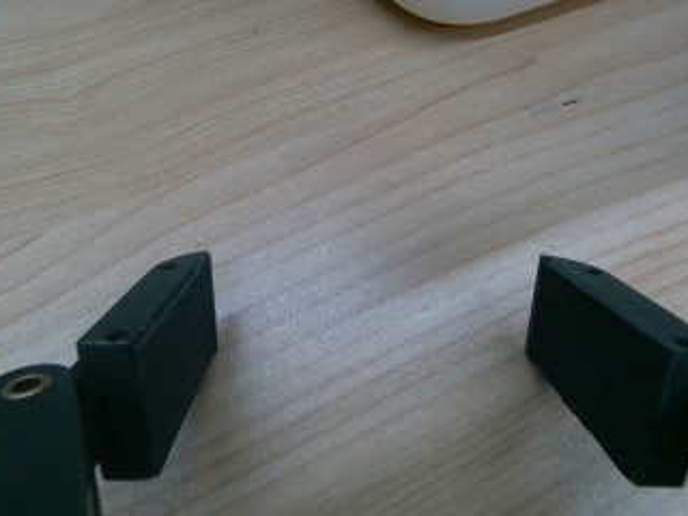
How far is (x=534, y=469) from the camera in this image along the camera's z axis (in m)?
0.095

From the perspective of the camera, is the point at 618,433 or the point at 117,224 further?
the point at 117,224

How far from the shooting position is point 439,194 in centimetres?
12.7

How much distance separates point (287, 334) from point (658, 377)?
2.77 inches

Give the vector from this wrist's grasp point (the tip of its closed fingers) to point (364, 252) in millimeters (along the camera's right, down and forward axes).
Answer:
(0, -9, 4)

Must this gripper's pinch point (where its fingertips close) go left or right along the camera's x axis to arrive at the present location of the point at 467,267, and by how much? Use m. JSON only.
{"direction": "right", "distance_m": 0.025}

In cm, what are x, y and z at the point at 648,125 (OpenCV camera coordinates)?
(9.0, -3.9, 14.1)

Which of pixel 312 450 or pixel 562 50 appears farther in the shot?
pixel 562 50

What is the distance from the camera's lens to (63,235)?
0.383 ft

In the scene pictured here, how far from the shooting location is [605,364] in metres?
0.070

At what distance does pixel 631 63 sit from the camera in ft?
0.509

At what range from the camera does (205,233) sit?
119 millimetres

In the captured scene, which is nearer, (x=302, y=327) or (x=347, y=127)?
(x=302, y=327)

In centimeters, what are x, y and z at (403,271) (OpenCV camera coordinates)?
(1.4, 0.3, 11.5)

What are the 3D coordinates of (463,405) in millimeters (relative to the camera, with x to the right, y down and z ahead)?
(25, 31, 100)

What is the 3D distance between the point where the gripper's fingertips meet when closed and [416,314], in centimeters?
1.3

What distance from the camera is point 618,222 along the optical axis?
12.4 centimetres

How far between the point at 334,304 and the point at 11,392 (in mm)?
66

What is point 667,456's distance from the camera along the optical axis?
0.062 meters

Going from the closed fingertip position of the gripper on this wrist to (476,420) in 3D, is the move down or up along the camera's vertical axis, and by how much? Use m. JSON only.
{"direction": "down", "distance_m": 0.027}

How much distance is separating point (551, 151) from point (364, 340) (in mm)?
79

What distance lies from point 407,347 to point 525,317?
0.029m

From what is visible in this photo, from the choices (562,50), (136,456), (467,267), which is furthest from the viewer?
(562,50)

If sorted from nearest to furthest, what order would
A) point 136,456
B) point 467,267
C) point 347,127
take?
point 136,456 < point 467,267 < point 347,127

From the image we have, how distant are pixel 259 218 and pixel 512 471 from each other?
0.082 m

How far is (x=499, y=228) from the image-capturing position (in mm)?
122

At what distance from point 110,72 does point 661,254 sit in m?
0.167
